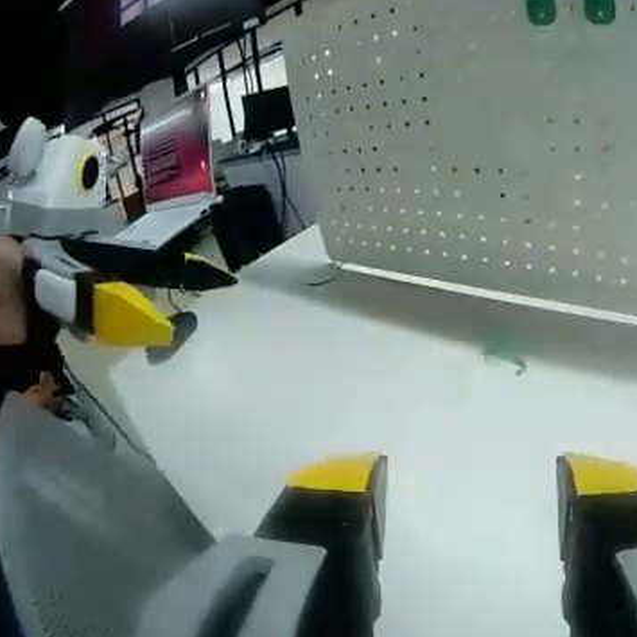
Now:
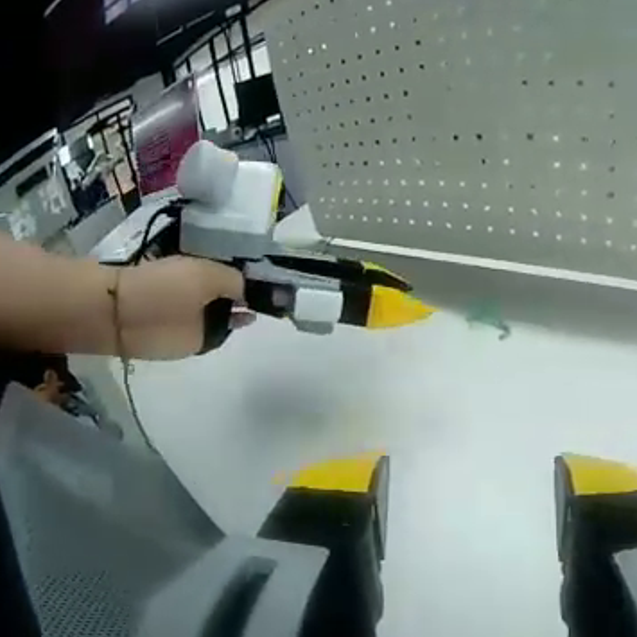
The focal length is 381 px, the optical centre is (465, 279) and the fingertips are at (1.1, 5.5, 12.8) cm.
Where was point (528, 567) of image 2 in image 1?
[528, 577]
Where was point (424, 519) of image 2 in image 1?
[422, 537]
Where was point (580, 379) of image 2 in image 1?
[585, 411]
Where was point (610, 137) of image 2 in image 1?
[626, 175]
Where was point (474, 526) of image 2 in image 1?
[475, 544]
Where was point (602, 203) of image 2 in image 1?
[614, 240]
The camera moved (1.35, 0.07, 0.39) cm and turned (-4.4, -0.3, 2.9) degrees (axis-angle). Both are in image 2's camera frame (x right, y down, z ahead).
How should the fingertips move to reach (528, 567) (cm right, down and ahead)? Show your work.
In image 1: (528, 577)
Lens distortion: too large to triangulate
Depth by eye ≈ 17.1 cm
Right of the camera ≈ 3.6 cm
Down from the camera ≈ 16.7 cm
From the fingertips = (right, down, depth) − fingertips = (3.6, 16.7, 17.1) − (1.1, 5.5, 12.8) = (2.5, 11.2, 4.3) cm
Between the fingers? no
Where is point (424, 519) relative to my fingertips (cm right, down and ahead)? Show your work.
In image 1: (422, 537)
Lens distortion: too large to triangulate
Depth by eye ≈ 20.7 cm
Right of the camera ≈ -2.7 cm
Down from the camera ≈ 15.3 cm
From the fingertips = (right, down, depth) − fingertips = (-2.7, 15.3, 20.7) − (1.1, 5.5, 12.8) = (-3.8, 9.8, 7.9) cm
Between the fingers? no
